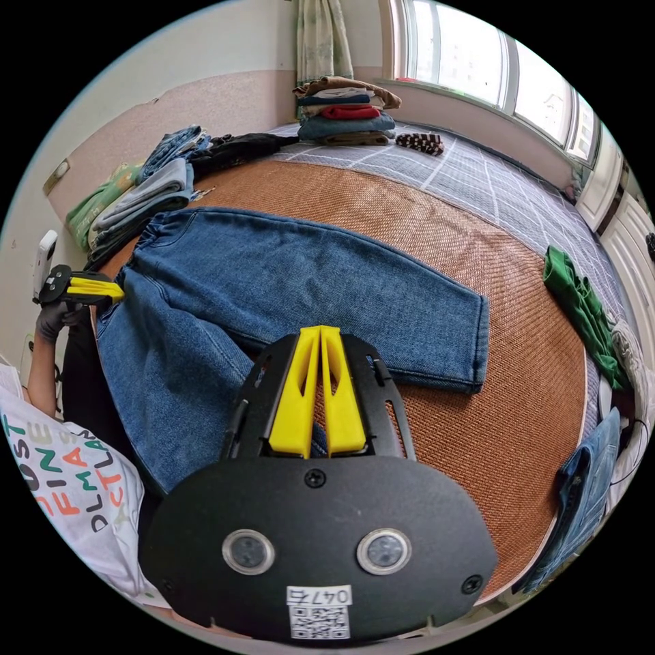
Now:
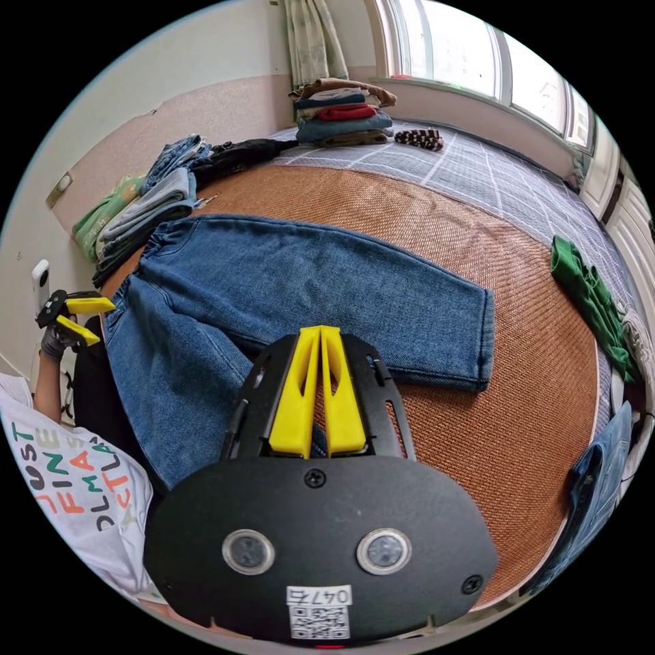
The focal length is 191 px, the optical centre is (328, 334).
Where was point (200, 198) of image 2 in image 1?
[197, 190]
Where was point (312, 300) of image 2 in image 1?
[313, 300]
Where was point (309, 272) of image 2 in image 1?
[310, 271]
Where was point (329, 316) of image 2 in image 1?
[329, 317]
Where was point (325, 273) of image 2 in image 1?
[327, 273]
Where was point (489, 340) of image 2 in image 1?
[484, 345]
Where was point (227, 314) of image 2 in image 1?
[226, 310]
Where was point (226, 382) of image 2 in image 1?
[227, 381]
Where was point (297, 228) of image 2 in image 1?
[298, 226]
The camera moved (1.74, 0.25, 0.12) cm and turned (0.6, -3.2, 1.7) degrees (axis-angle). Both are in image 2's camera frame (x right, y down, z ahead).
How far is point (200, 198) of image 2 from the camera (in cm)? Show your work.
In image 1: (197, 190)
Lens distortion: too large to triangulate
Estimated depth ≈ 63.2 cm
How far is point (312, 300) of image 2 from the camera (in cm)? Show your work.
In image 1: (313, 300)
Lens distortion: small
With the camera's turn undone = (313, 300) rotated by (-0.6, 3.2, -1.7) degrees = (323, 302)
Shift in x = 323 - 312 = 11 px
Pixels from centre = 323 - 328 = -5 px
Depth = (focal length * move right - pixels from centre * move ahead) / shift = (191 * 1.74 - (-5) * 0.12) / 11 = (332.34 - (-0.6)) / 11 = 332.94 / 11 = 30.3 cm
